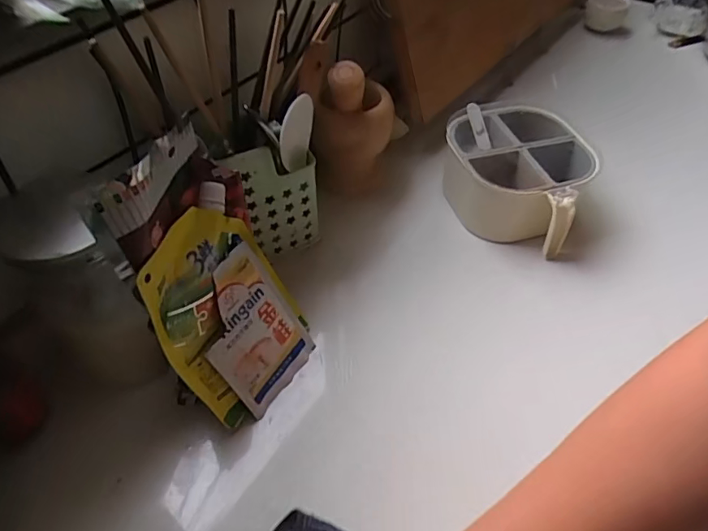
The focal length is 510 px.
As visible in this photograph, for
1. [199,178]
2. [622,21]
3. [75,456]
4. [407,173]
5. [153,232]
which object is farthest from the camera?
[622,21]

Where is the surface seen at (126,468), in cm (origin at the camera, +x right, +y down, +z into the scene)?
(-21.0, 18.8, 47.4)

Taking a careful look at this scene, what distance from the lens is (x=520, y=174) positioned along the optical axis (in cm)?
54.5

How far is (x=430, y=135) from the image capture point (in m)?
0.694

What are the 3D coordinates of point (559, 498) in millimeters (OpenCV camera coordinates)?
(116, 132, 290)

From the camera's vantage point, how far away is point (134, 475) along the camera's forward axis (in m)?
0.477

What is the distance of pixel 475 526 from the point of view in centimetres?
32.3

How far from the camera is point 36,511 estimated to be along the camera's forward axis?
42.9 centimetres

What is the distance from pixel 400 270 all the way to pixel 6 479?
406mm

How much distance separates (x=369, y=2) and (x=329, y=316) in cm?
35.9

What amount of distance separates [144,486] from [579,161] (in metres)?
0.555

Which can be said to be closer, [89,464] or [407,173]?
[89,464]

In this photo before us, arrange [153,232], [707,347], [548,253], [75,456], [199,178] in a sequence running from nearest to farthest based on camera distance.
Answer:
[707,347] → [153,232] → [199,178] → [75,456] → [548,253]

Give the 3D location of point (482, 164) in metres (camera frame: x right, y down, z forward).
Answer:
(0.138, -0.109, 0.552)

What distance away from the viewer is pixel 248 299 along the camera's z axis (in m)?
0.431

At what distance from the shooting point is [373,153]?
0.590 m

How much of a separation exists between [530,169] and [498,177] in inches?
1.42

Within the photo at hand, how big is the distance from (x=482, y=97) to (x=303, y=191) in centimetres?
40.7

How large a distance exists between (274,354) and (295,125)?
212 millimetres

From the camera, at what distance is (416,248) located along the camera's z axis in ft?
1.887

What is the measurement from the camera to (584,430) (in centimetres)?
30.8

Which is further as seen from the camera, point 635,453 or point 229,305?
point 229,305

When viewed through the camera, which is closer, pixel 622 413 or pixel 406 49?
pixel 622 413
